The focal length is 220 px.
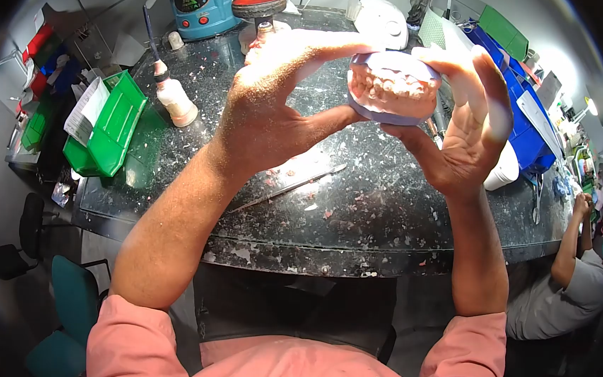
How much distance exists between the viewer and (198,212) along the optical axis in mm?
178

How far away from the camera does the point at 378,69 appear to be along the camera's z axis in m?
0.11

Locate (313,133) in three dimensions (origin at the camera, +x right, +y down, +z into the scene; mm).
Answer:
(9, -40, 155)

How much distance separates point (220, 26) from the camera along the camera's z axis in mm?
353

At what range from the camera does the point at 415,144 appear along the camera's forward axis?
0.14 meters

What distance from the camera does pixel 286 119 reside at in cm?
14.3

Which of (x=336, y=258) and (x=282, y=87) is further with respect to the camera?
(x=336, y=258)

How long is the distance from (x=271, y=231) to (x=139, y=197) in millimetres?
206

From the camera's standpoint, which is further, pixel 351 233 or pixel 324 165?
pixel 324 165

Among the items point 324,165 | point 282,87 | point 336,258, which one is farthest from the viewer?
point 324,165

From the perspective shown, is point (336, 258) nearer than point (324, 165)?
Yes

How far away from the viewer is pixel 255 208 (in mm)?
258

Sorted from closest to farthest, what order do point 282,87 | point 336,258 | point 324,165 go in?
1. point 282,87
2. point 336,258
3. point 324,165

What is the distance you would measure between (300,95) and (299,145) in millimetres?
197

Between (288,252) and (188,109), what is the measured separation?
0.25 m

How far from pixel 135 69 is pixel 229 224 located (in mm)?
471

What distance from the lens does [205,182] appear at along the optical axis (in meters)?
0.17

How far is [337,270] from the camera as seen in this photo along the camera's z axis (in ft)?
0.79

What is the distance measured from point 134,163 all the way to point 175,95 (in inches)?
5.19

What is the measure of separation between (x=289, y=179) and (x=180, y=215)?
139mm

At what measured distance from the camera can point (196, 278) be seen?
0.48 m

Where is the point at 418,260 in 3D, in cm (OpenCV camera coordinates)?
(15.4, 9.2, 24.4)

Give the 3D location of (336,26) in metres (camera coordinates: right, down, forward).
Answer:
(0.082, -0.372, 0.393)
